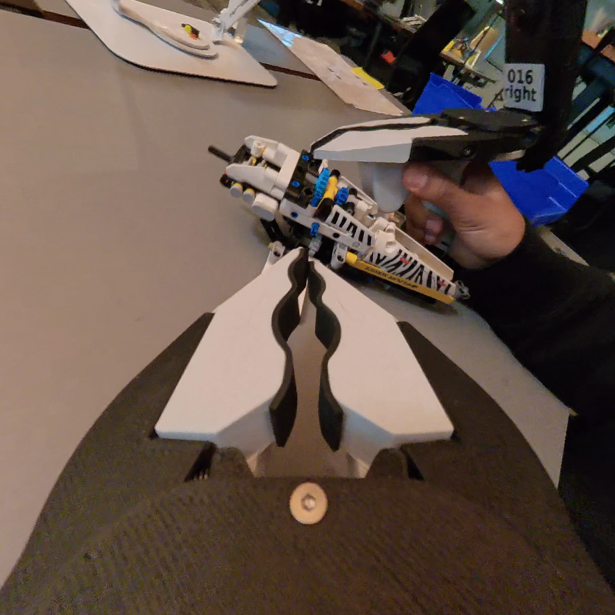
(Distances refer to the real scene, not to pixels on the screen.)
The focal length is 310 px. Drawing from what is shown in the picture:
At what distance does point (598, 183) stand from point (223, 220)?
2.32 metres

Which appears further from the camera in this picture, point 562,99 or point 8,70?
point 8,70

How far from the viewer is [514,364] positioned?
0.30 meters

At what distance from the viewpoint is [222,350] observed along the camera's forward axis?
0.09m

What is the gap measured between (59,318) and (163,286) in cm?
5.0

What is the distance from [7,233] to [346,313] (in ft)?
0.61

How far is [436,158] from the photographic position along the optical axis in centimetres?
20.4

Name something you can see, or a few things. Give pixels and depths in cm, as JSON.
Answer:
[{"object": "grey table", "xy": [61, 199], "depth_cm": 18.9}, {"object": "white brick-built model", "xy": [328, 215], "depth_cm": 20.0}, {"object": "cardboard sheet", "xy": [336, 73], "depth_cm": 62.8}]

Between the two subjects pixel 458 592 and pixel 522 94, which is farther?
pixel 522 94

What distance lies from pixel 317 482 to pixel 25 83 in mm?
339

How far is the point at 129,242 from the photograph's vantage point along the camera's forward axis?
19.2cm

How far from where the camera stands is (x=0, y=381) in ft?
0.43

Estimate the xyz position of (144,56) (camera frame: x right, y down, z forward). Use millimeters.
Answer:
(-171, -265, 319)

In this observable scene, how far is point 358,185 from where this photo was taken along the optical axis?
37.5 centimetres

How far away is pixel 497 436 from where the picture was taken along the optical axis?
0.214ft

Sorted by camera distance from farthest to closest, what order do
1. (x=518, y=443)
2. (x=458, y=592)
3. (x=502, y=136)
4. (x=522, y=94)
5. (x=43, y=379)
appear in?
1. (x=522, y=94)
2. (x=502, y=136)
3. (x=43, y=379)
4. (x=518, y=443)
5. (x=458, y=592)

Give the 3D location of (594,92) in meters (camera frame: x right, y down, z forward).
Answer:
(1.230, -0.923, 1.264)

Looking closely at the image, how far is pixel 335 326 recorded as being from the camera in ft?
0.32
